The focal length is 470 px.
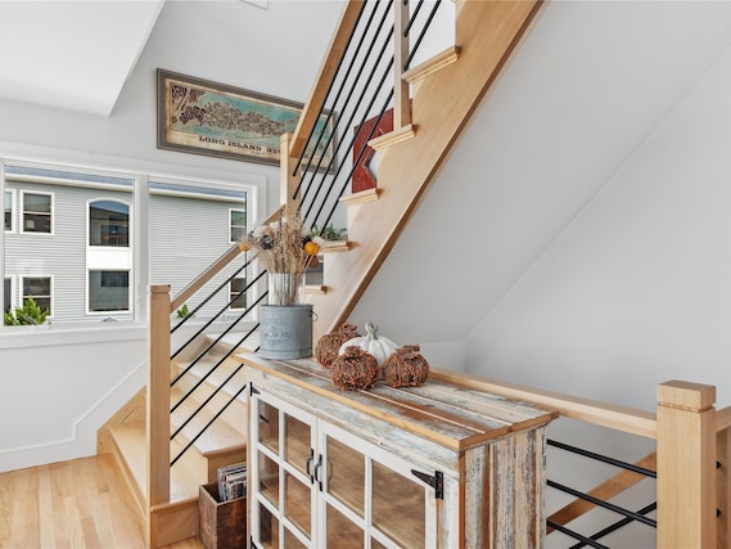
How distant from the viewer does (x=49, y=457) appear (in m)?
3.08

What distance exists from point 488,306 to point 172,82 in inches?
110

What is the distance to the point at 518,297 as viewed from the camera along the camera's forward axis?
252cm

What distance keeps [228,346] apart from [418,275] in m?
2.01

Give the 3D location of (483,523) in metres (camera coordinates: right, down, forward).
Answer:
(0.26, 0.55, 1.02)

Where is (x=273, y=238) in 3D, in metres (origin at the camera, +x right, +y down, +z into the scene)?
(-0.35, -0.13, 1.78)

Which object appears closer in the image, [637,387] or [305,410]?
[305,410]

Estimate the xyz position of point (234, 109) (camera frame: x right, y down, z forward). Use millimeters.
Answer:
(-1043, -1314, 3807)

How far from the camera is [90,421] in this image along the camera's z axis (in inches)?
127

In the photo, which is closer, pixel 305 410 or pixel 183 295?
pixel 305 410

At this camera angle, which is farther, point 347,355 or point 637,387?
point 637,387

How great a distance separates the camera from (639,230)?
2019 mm

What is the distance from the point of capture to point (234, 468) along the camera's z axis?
216 centimetres

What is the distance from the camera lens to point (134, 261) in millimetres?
3483

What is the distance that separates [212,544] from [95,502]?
37.1 inches

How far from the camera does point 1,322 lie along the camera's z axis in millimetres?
3042

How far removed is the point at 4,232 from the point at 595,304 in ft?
11.5

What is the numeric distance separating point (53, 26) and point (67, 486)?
2406mm

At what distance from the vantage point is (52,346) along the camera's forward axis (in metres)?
3.14

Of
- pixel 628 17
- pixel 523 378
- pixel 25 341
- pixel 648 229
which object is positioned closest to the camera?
pixel 628 17

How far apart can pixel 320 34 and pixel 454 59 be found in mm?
3382

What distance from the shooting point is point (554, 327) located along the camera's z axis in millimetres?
2386

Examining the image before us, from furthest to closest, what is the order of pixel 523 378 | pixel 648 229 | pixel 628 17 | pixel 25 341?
1. pixel 25 341
2. pixel 523 378
3. pixel 648 229
4. pixel 628 17
